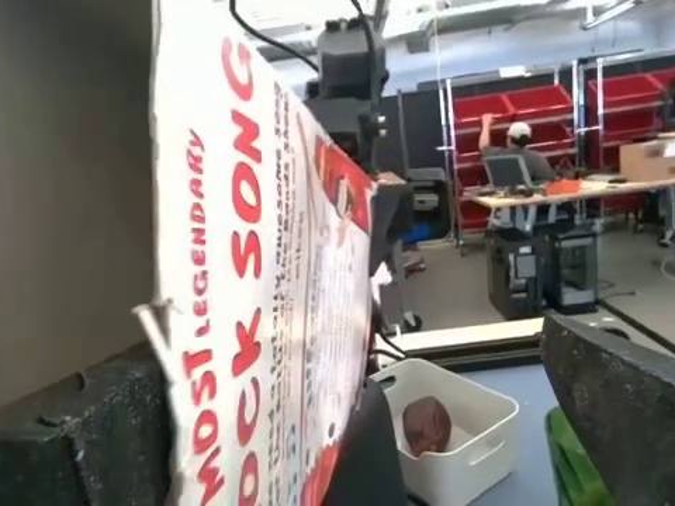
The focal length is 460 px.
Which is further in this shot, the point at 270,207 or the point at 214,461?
the point at 270,207

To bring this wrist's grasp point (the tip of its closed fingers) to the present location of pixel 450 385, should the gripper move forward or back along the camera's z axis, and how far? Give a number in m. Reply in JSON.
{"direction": "forward", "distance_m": 0.487}

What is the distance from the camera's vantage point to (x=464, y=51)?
4.448 meters

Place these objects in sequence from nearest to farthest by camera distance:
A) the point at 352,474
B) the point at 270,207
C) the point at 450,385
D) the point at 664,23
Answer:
the point at 270,207 < the point at 352,474 < the point at 450,385 < the point at 664,23

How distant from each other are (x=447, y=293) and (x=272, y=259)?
3408mm

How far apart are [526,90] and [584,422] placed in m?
4.600

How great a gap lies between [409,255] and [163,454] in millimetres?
4165

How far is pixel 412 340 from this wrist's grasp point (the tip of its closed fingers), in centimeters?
82.1

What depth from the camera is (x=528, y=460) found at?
537 mm

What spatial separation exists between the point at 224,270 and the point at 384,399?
1.173ft

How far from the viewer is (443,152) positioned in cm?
430.9

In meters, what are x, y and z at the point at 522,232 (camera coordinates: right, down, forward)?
(1.217, -0.134, 2.974)

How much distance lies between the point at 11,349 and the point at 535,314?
3.087 metres

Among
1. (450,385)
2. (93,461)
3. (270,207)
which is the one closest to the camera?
(93,461)

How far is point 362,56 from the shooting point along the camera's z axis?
15.75 inches

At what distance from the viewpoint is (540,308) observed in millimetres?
2855

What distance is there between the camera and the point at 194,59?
8.6 centimetres

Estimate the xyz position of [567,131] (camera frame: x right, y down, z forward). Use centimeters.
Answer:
(200.9, -106.4, 394.0)

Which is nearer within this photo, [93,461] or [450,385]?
[93,461]

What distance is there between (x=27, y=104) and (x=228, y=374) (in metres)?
0.075

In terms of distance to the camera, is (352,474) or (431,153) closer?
(352,474)

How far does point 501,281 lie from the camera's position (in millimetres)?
2946

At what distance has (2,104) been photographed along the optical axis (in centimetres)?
9.6

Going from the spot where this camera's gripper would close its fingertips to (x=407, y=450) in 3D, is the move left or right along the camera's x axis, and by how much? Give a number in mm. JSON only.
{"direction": "right", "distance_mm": 78}

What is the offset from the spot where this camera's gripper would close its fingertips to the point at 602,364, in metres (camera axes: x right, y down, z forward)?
(0.041, 0.002, -0.025)

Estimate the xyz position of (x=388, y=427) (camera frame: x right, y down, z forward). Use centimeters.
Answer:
(4.7, 16.2, 41.6)

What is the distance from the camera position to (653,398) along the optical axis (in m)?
0.073
